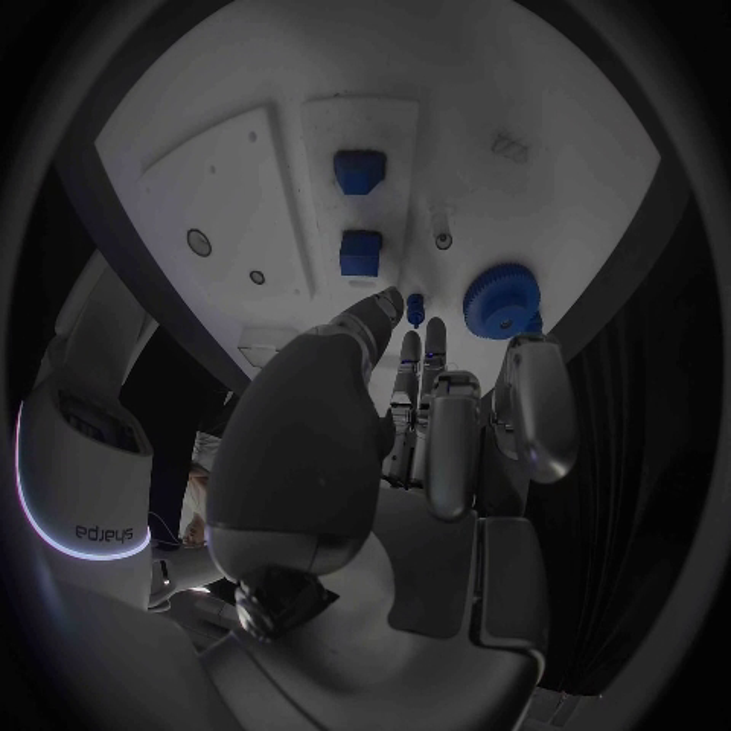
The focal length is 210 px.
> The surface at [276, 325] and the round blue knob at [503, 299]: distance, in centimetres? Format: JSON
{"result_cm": 20.3}
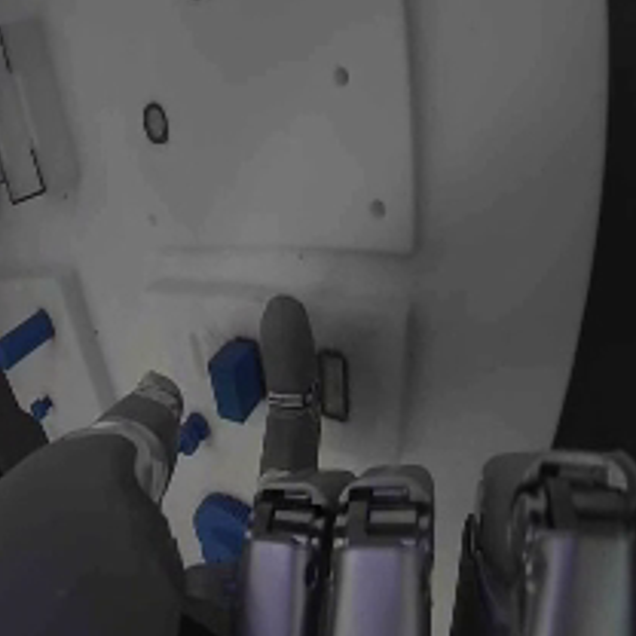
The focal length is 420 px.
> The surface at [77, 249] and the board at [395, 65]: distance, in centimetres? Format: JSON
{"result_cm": 17.9}
